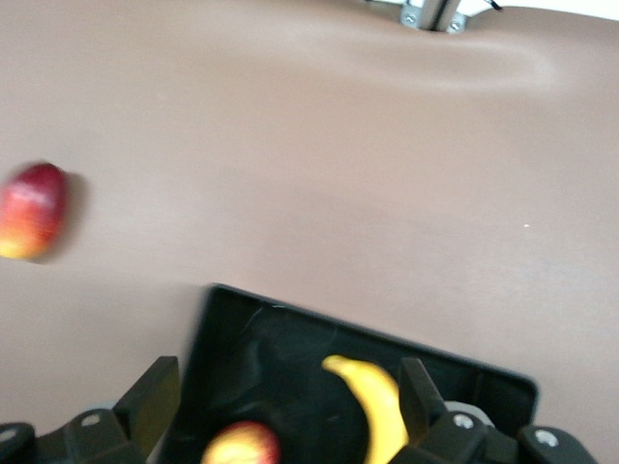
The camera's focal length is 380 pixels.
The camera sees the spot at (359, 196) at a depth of 46.0 centimeters.
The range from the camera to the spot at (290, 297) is 45.1 centimeters.
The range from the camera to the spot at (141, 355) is 45.2 centimeters.
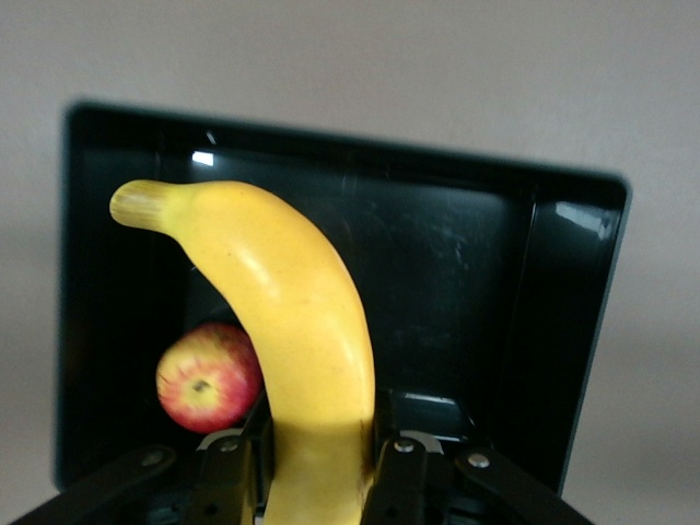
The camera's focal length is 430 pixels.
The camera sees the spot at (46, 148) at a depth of 32.6 centimeters.
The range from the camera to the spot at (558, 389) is 28.0 centimeters.
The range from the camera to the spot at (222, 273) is 12.9 centimeters.
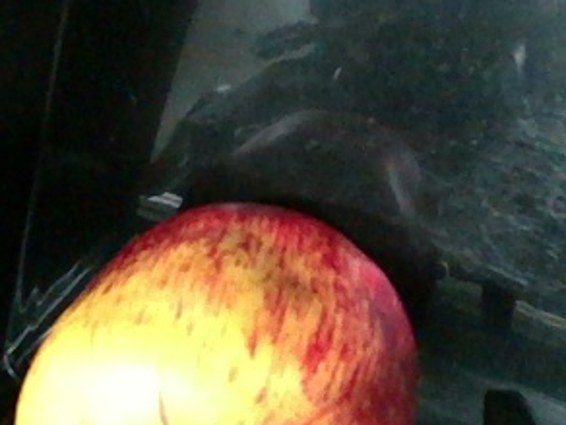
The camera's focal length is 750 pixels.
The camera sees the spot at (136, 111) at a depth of 16.8 centimeters.
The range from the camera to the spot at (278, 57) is 15.5 centimeters.
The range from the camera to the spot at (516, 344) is 16.8 centimeters.
